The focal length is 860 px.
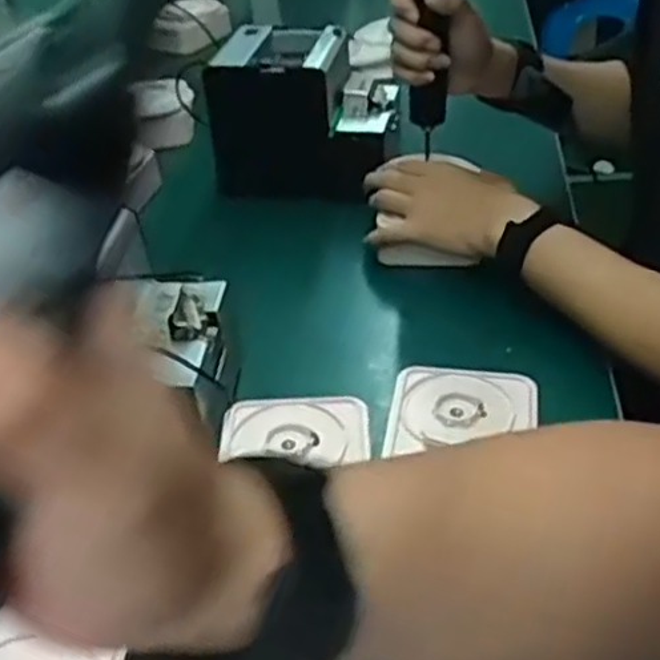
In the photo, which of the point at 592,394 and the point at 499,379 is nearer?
the point at 499,379

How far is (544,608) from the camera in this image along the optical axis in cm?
28.8

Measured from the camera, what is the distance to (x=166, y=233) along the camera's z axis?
1.025 m

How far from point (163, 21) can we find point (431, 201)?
73.2cm

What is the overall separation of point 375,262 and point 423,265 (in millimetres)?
48

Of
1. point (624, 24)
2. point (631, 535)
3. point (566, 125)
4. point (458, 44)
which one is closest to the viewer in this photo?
point (631, 535)

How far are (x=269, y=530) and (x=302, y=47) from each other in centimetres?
79.3

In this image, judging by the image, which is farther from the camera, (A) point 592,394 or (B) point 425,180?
(B) point 425,180

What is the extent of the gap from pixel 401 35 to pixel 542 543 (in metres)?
0.539

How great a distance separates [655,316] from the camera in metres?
0.609

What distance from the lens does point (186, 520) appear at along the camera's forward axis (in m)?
0.189

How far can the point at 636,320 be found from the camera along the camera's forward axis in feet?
2.037

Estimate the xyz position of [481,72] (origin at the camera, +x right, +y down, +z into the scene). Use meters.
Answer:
(0.140, -0.239, 0.783)

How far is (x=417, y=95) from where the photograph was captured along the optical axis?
75.8 cm

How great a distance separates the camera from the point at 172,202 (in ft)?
3.293

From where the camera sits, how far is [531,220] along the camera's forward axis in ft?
2.222

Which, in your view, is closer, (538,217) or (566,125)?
(538,217)

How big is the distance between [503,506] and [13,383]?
186 mm

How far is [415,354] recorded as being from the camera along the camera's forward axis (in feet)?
2.461

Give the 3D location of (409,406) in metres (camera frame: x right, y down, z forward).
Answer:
(0.053, 0.051, 0.579)

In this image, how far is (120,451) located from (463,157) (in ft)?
2.421

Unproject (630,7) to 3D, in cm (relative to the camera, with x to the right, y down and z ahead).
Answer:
(81.2, -87.3, 227.2)

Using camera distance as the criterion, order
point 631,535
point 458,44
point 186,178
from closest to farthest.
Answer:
point 631,535 → point 458,44 → point 186,178
